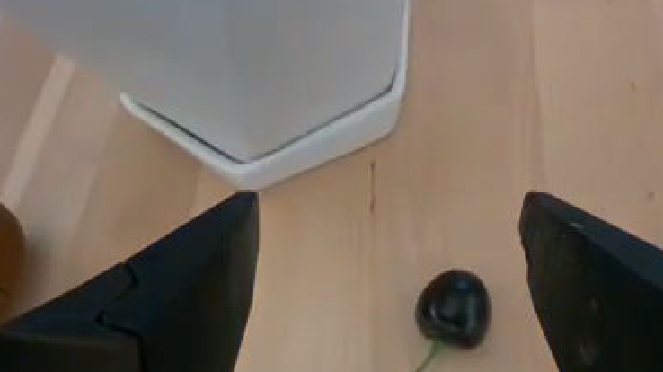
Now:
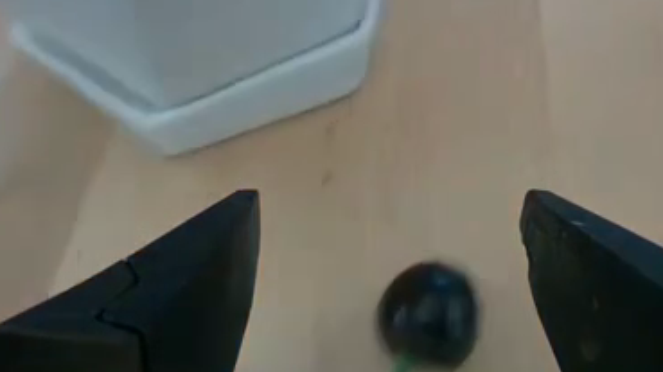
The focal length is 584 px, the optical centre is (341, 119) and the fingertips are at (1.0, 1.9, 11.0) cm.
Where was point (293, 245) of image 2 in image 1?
[350, 260]
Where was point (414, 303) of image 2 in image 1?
[441, 301]
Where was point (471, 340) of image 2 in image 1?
[485, 328]
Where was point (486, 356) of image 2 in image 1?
[496, 339]
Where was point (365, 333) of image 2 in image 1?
[408, 324]
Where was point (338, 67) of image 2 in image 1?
[376, 120]
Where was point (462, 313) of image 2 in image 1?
[477, 307]
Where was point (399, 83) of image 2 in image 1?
[424, 126]
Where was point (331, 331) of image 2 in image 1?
[382, 323]
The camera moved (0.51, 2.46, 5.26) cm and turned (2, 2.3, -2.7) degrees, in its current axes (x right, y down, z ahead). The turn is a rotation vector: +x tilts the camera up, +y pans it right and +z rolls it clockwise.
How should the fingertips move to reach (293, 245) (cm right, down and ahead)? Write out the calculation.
Same point in image 1: (350, 260)
Lens distortion: small
Without the rotation = (350, 260) rotated by (-2, -2.3, 2.7) degrees = (319, 282)
Parallax in y = 282 - 245 = 37 px
Pixels from centre = 282 - 119 = 163 px
Depth = (focal length · move down - pixels from centre · move ahead) / parallax = (584 · 2.46 - 163 · 5.26) / 37 = (1436.64 - 857.38) / 37 = 579.26 / 37 = 15.7 cm
Right of the camera = (x - centre x) · depth / focal length = (293 - 341) · 15.7 / 584 = -1.3 cm
Down from the camera = (y - centre y) · depth / focal length = (245 - 119) · 15.7 / 584 = 3.4 cm
From the fingertips = (right, down, depth) - fingertips = (-1.3, 3.4, 15.7) - (1.0, 1.9, 11.0) = (-2.3, 1.5, 4.7) cm
Would the fingertips close on that exact spot? no
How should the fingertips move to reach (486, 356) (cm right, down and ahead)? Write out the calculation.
Same point in image 1: (496, 339)
Lens distortion: small
Without the rotation = (496, 339) rotated by (-2, -2.3, 2.7) degrees = (462, 367)
Parallax in x = 462 - 486 = -24 px
Pixels from centre = 462 - 341 = 121 px
Depth = (focal length · move right - pixels from centre · move ahead) / parallax = (584 · 0.51 - 121 · 5.26) / (-24) = (297.84 - 636.46) / (-24) = -338.62 / (-24) = 14.1 cm
Right of the camera = (x - centre x) · depth / focal length = (486 - 341) · 14.1 / 584 = 3.5 cm
Down from the camera = (y - centre y) · depth / focal length = (356 - 119) · 14.1 / 584 = 5.7 cm
From the fingertips = (right, down, depth) - fingertips = (3.5, 5.7, 14.1) - (1.0, 1.9, 11.0) = (2.5, 3.8, 3.1) cm
Would the fingertips close on that exact spot? no
